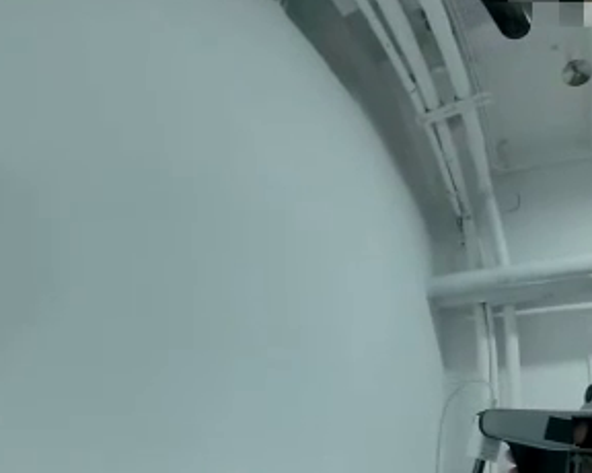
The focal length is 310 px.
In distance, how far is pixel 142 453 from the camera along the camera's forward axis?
1.150 ft

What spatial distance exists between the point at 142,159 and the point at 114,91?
0.140 m

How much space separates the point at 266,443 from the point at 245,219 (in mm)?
492

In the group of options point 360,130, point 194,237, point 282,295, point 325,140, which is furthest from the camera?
point 360,130

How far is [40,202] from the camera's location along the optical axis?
37.5cm

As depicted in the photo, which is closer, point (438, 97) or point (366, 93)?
point (438, 97)

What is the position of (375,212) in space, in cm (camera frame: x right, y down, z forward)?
(35.3, -11.5, 142.6)

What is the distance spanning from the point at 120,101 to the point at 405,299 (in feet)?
4.707

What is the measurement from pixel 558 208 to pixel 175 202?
2.556 metres

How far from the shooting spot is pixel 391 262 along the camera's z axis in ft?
4.789

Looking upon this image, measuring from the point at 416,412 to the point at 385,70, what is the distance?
2.085 m

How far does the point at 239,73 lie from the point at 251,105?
0.104 meters

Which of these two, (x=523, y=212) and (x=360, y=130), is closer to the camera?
(x=360, y=130)

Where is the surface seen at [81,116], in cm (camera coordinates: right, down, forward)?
(-33.5, -21.4, 46.4)

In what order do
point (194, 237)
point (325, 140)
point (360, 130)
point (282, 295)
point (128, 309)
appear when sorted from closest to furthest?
point (128, 309)
point (194, 237)
point (282, 295)
point (325, 140)
point (360, 130)

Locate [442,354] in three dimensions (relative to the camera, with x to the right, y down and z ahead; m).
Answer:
(1.104, 0.817, 2.042)

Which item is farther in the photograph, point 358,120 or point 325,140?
point 358,120

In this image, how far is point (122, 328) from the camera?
0.409m

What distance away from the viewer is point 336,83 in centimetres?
148.5

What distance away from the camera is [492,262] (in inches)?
75.62

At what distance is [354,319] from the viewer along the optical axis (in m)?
1.006

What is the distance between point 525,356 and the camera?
171.1cm

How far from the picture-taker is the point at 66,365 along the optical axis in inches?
12.89
